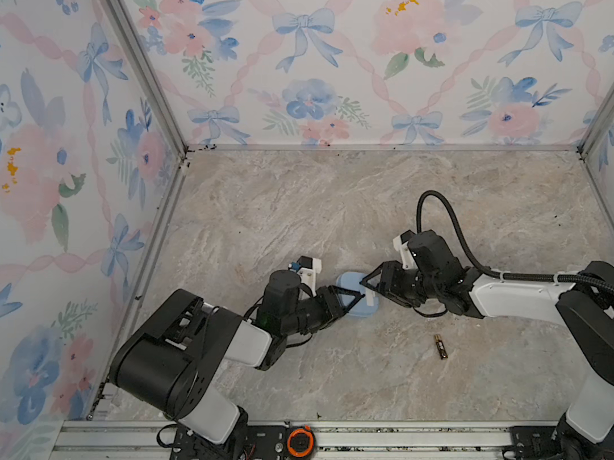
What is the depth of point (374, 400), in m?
0.815
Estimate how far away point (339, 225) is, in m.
1.073
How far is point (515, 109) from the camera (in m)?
1.179
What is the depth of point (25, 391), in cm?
69.3
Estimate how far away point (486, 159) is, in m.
1.213
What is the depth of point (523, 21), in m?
0.982
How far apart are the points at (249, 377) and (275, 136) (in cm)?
66.3
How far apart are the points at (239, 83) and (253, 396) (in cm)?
74.4
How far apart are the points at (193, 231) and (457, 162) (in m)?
0.733
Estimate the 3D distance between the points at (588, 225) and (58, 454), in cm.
122.1
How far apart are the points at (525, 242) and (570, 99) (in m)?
0.419
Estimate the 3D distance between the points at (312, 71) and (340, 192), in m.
0.320
